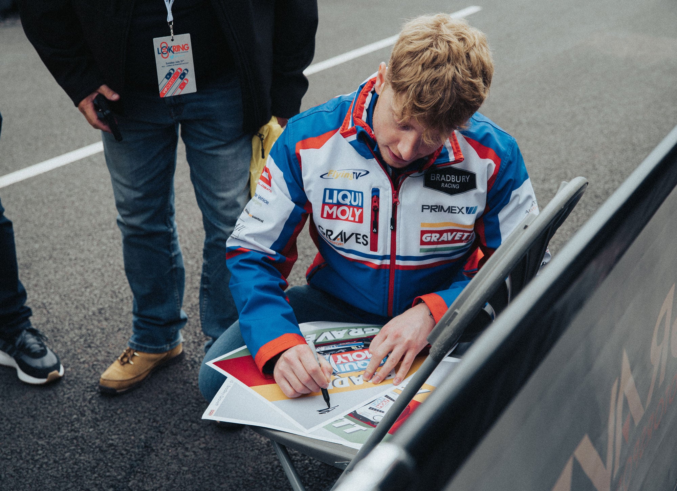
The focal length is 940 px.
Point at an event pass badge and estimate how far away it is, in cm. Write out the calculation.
Position in the image: (174, 65)
Edges: (171, 36), (177, 94)
Span in the image = √((177 - 171)² + (94 - 36)²) = 58 px
Actual span ≈ 13.1 cm
Distance from the camera = focal length × actual span / span in the image = 940 × 13.1 / 58 = 212.3 cm
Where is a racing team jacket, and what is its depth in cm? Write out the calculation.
Position in the image: (371, 218)
Edges: (230, 267), (522, 166)
Span in the image = √((522 - 230)² + (267 - 166)²) = 309 px
Actual span ≈ 60.2 cm
Distance from the camera = focal length × actual span / span in the image = 940 × 60.2 / 309 = 183.1 cm
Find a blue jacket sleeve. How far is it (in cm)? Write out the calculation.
Position in the image: (269, 254)
Edges: (259, 368), (287, 124)
Span in the image = √((287 - 259)² + (368 - 124)²) = 246 px
Actual span ≈ 48.1 cm
Distance from the camera = focal length × actual span / span in the image = 940 × 48.1 / 246 = 183.8 cm
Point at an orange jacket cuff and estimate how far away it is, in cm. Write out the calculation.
Position in the image: (277, 348)
Edges: (254, 361), (300, 334)
Span in the image = √((300 - 254)² + (361 - 334)²) = 53 px
Actual span ≈ 9.8 cm
Distance from the camera = focal length × actual span / span in the image = 940 × 9.8 / 53 = 173.8 cm
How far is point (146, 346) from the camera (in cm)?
242.8
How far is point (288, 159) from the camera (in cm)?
182.9
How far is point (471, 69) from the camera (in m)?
1.679
